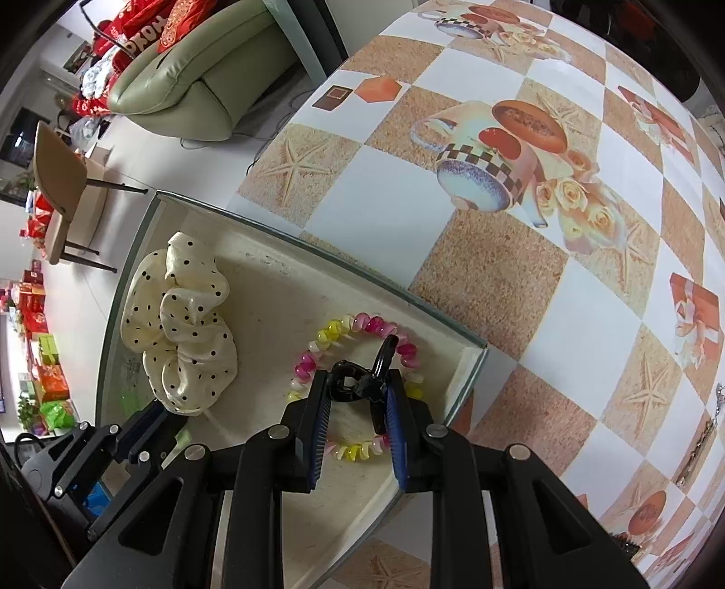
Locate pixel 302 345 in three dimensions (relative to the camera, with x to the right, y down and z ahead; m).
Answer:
(-0.027, 0.018, 0.138)

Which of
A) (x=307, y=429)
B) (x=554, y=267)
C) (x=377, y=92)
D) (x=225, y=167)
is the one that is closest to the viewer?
(x=307, y=429)

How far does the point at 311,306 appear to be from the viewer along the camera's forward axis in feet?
0.457

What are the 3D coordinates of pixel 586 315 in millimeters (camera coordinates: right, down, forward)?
(119, 4, 107)

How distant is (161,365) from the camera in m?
0.131

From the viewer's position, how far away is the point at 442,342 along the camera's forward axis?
0.123 m

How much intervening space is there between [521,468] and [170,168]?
153.1 centimetres

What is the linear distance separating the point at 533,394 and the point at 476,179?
0.115 meters

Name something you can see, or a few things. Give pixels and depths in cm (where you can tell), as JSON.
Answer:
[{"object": "cream polka-dot scrunchie", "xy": [181, 326], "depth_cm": 11.8}, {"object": "pink-yellow spiral hair tie", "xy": [344, 328]}, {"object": "patterned tablecloth", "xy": [498, 271], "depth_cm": 12.2}, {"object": "shallow cream box", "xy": [471, 362]}]

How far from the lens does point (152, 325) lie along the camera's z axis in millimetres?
124

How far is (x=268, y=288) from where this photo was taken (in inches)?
5.76

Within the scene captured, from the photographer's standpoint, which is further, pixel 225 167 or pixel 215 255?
pixel 225 167

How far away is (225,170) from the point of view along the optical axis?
894 mm

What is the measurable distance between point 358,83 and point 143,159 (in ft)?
5.742

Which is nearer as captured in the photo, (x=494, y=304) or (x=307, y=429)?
(x=307, y=429)

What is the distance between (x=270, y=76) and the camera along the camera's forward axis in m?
0.679

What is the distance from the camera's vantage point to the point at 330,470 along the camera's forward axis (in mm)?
129

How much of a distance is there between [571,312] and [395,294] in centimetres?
9.5
